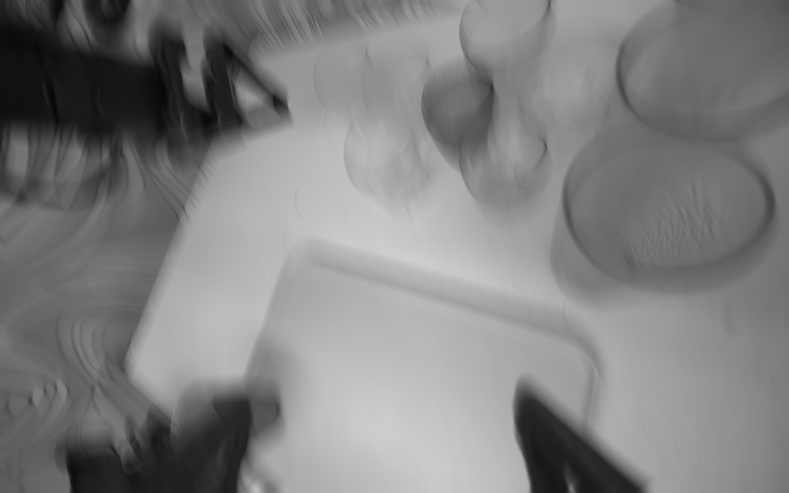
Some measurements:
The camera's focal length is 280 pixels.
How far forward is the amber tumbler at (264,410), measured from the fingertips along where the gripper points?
~155 mm
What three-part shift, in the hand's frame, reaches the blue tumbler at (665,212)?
Right 203 mm, up 20 mm, forward 118 mm
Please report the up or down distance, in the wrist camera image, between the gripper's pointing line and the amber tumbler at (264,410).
Down 230 mm
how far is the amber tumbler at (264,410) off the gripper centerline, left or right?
Left 135 mm
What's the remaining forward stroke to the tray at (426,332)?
~174 mm
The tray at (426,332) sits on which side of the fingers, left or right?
Right
